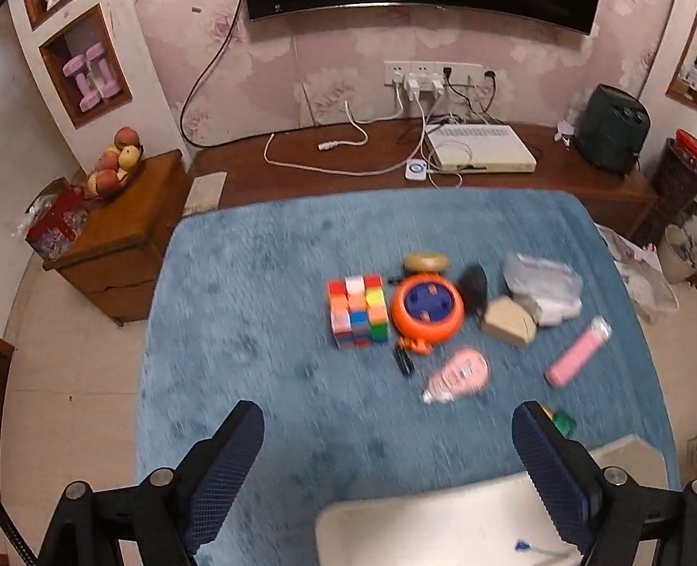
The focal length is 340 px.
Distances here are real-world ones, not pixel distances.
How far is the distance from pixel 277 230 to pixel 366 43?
31.82 inches

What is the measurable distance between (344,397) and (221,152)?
3.590 ft

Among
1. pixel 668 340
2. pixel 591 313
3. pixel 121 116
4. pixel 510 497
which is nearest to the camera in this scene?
pixel 510 497

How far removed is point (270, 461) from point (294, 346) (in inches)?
5.00

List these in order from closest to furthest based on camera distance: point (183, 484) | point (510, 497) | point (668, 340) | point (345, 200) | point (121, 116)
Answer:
1. point (183, 484)
2. point (510, 497)
3. point (345, 200)
4. point (121, 116)
5. point (668, 340)

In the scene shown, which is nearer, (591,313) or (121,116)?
(591,313)

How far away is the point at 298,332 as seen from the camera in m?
0.38

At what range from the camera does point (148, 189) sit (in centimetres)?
88.9

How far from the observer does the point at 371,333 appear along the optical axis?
1.103ft

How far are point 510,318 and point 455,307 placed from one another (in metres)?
0.07

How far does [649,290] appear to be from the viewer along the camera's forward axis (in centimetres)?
96.9

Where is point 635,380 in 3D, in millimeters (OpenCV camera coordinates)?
(348, 113, 296)

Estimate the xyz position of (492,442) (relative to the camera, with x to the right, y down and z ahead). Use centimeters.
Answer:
(14.2, 15.8, 29.1)

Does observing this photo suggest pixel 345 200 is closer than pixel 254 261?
No

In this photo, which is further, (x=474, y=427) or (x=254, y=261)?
(x=254, y=261)

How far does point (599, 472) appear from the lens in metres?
0.06

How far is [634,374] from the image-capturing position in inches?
11.85

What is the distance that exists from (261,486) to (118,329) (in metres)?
1.23

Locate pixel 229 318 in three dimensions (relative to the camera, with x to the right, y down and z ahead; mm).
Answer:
(-145, 40, 397)

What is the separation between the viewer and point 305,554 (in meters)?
0.25

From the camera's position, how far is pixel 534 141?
1.04 meters

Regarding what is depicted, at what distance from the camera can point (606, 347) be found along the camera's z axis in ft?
1.07

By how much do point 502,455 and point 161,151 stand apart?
1.27 meters
